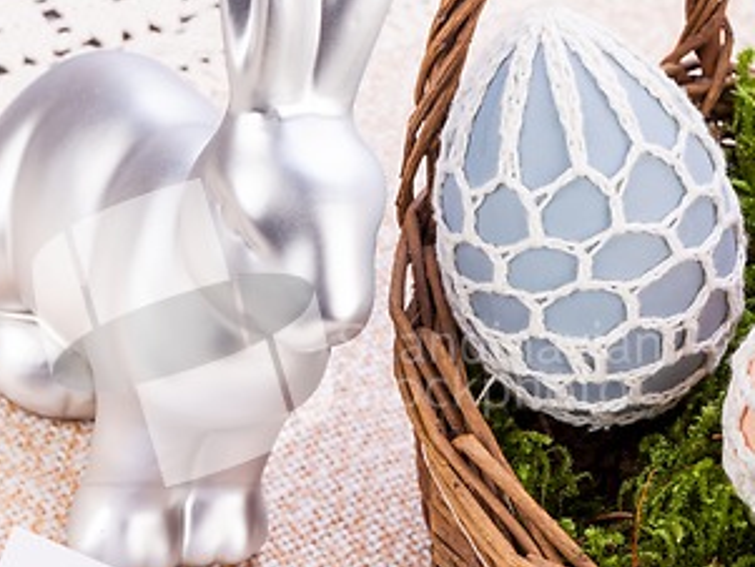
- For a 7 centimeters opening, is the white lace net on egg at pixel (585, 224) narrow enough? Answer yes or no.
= yes
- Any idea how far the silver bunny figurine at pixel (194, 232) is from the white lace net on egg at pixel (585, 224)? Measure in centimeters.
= 6.4
